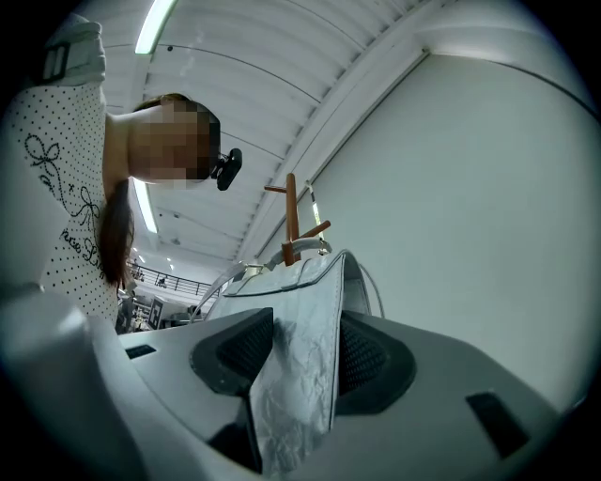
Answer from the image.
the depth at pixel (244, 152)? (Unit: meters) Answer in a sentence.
From the look of it, pixel (244, 152) is 1.36 m from the camera.
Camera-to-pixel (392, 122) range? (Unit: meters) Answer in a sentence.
From where the picture was taken, pixel (392, 122) is about 0.66 m away.
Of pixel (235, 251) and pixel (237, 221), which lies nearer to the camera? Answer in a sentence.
When pixel (235, 251) and pixel (237, 221) are compared by distance to the camera, the closer is pixel (237, 221).
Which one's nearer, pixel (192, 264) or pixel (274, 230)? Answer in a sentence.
Of pixel (192, 264) and pixel (274, 230), nearest the camera position is pixel (274, 230).
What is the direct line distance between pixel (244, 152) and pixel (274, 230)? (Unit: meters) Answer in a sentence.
The real-world distance between pixel (244, 152) and pixel (274, 230) is approximately 1.04 m.
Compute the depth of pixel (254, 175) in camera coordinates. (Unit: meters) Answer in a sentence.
From the viewpoint of this photo, pixel (254, 175) is 1.60 m away.
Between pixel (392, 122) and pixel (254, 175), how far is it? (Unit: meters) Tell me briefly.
From pixel (254, 175) to pixel (392, 122) it is 1.48 m.
